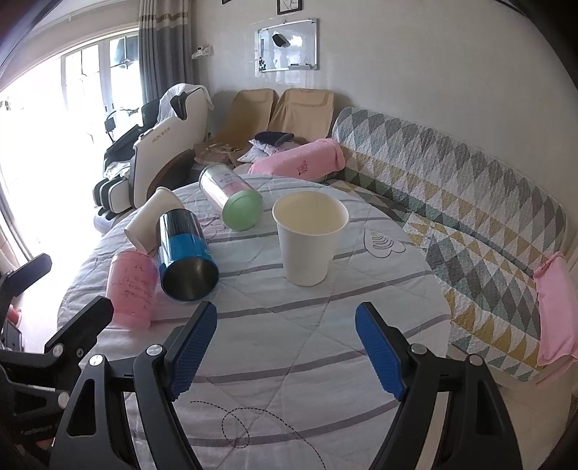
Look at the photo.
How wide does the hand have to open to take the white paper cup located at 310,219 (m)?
0.058 meters
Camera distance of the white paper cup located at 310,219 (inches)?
8.7 inches
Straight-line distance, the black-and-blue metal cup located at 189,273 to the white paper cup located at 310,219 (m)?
0.135 meters
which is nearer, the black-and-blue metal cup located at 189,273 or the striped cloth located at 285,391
the striped cloth
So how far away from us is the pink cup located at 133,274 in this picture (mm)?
186 millimeters
